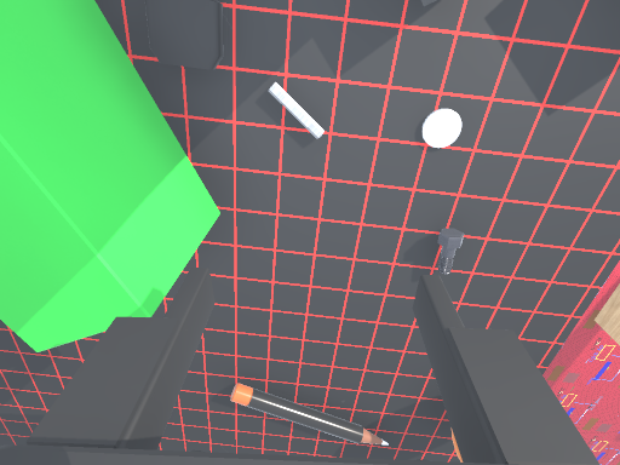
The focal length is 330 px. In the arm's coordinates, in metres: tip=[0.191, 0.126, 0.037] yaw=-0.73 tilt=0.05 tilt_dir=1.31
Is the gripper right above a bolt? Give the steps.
Bolt: at (448, 248)
Going straight down, the gripper lands at: (320, 190)
Offset right in the image: about 0.078 m
Offset up in the image: about -0.030 m
Image right, in the arm's axes = (cos(yaw), sin(yaw)) = (cos(-0.73), sin(-0.73)) = (0.745, -0.667)
Image up, in the arm's axes = (-sin(yaw), cos(yaw)) = (0.667, 0.745)
Move = offset right * image right + offset up * image up = 0.078 * (0.745, -0.667) + (-0.030) * (0.667, 0.745) = (0.038, -0.074) m
Goal = tip + move = (0.191, 0.126) + (0.038, -0.074) = (0.229, 0.052) m
Length of the move = sqrt(0.038^2 + (-0.074)^2) = 0.083 m
Lined up (within 0.02 m)? 0.083 >= 0.02, so no
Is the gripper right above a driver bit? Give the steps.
Driver bit: at (296, 110)
Going straight down, the gripper lands at: (320, 190)
Offset right in the image: about -0.013 m
Offset up in the image: about 0.045 m
Image right, in the arm's axes = (cos(yaw), sin(yaw)) = (cos(-0.73), sin(-0.73)) = (0.745, -0.667)
Image up, in the arm's axes = (-sin(yaw), cos(yaw)) = (0.667, 0.745)
Move = offset right * image right + offset up * image up = -0.013 * (0.745, -0.667) + 0.045 * (0.667, 0.745) = (0.020, 0.042) m
Goal = tip + move = (0.191, 0.126) + (0.020, 0.042) = (0.211, 0.168) m
Length of the move = sqrt(0.020^2 + 0.042^2) = 0.047 m
Lined up (within 0.02 m)? 0.047 >= 0.02, so no
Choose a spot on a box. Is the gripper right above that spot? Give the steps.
Box: at (85, 179)
Going straight down, the gripper lands at: (320, 190)
Offset right in the image: about -0.080 m
Offset up in the image: about 0.030 m
Image right, in the arm's axes = (cos(yaw), sin(yaw)) = (cos(-0.73), sin(-0.73)) = (0.745, -0.667)
Image up, in the arm's axes = (-sin(yaw), cos(yaw)) = (0.667, 0.745)
Move = offset right * image right + offset up * image up = -0.080 * (0.745, -0.667) + 0.030 * (0.667, 0.745) = (-0.040, 0.076) m
Goal = tip + move = (0.191, 0.126) + (-0.040, 0.076) = (0.151, 0.202) m
Length of the move = sqrt((-0.040)^2 + 0.076^2) = 0.086 m
Lined up (within 0.02 m)? 0.086 >= 0.02, so no
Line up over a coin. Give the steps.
Coin: at (441, 127)
Going straight down, the gripper lands at: (320, 190)
Offset right in the image: about 0.062 m
Offset up in the image: about 0.038 m
Image right, in the arm's axes = (cos(yaw), sin(yaw)) = (cos(-0.73), sin(-0.73)) = (0.745, -0.667)
Image up, in the arm's axes = (-sin(yaw), cos(yaw)) = (0.667, 0.745)
Move = offset right * image right + offset up * image up = 0.062 * (0.745, -0.667) + 0.038 * (0.667, 0.745) = (0.072, -0.013) m
Goal = tip + move = (0.191, 0.126) + (0.072, -0.013) = (0.263, 0.113) m
Length of the move = sqrt(0.072^2 + (-0.013)^2) = 0.073 m
Lined up before moving (within 0.02 m)? 0.073 >= 0.02, so no
